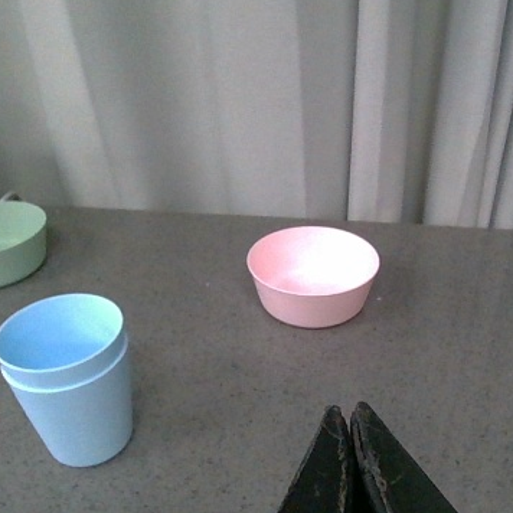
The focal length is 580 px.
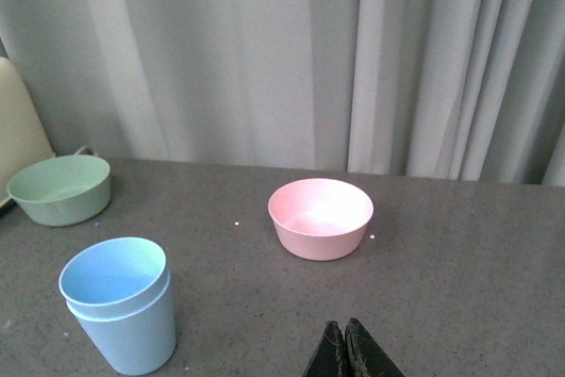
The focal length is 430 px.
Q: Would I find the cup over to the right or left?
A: Left.
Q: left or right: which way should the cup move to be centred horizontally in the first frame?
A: Right.
